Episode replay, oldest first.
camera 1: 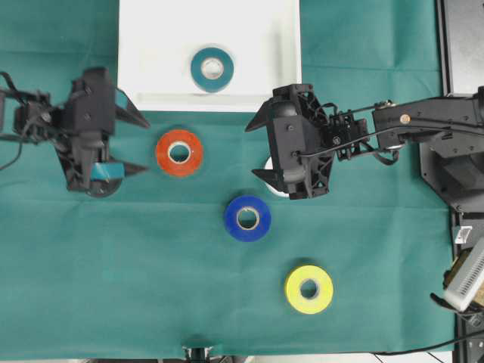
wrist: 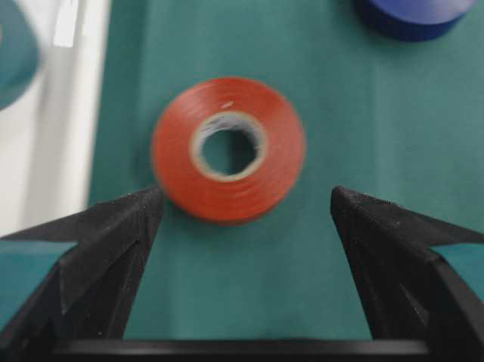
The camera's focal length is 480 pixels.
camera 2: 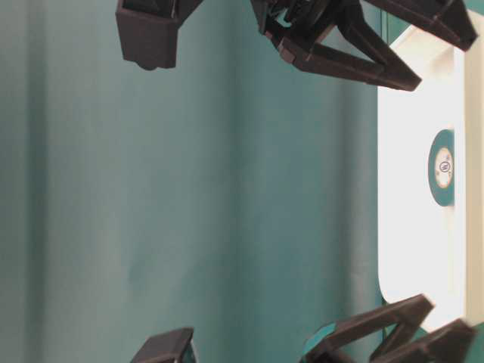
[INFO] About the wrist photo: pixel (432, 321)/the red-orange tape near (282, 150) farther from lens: The red-orange tape near (282, 150)
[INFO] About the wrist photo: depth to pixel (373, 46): 27.8 centimetres
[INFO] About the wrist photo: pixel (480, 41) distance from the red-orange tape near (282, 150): 14.5 centimetres
